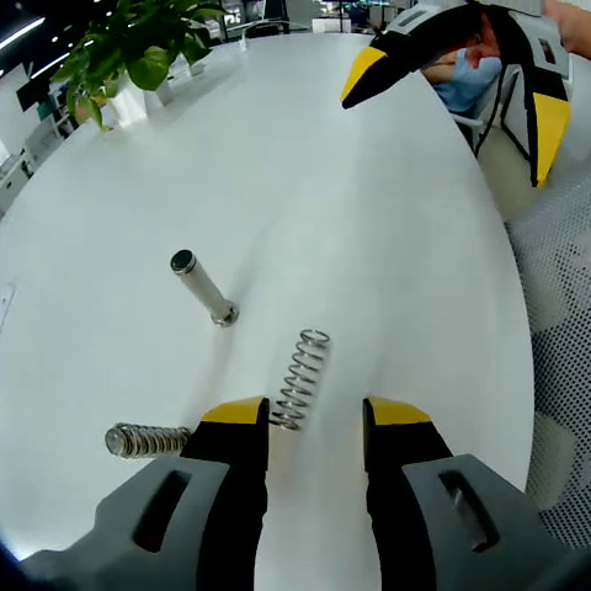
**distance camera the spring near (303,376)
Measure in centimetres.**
Around 12.8 cm.

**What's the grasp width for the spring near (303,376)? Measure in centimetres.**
That'd be about 1.5 cm.

